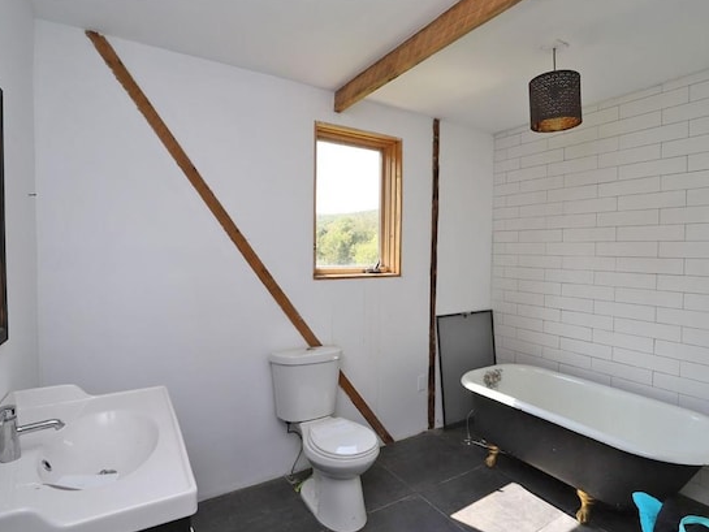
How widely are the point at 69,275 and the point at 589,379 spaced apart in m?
3.18

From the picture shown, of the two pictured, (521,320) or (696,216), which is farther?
(521,320)

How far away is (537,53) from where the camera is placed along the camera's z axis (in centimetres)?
209

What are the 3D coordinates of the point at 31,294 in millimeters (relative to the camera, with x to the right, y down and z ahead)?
(-1385, 124, 1845)

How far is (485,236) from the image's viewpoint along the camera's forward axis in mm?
3483

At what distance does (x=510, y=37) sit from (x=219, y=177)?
167cm

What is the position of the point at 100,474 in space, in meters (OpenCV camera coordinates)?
(-0.82, 0.68, 1.37)

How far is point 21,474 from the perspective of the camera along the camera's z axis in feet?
3.63

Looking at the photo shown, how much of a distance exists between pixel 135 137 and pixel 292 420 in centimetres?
175

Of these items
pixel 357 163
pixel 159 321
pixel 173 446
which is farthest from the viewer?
pixel 357 163

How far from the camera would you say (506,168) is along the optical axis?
3.39 m

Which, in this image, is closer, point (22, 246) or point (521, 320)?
point (22, 246)

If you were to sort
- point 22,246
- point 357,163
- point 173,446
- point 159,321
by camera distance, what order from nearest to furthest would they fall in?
point 173,446 → point 22,246 → point 159,321 → point 357,163

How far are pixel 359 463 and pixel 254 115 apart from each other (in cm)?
200

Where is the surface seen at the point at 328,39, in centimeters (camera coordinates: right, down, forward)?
(-12, -111, 203)

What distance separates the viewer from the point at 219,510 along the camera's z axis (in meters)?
2.25

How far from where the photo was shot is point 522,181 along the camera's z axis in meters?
3.26

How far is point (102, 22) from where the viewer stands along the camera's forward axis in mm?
1960

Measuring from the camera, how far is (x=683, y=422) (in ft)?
7.02

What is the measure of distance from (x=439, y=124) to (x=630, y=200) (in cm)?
145

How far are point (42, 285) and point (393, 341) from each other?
6.80 feet

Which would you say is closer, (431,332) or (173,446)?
(173,446)

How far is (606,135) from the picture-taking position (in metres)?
2.69
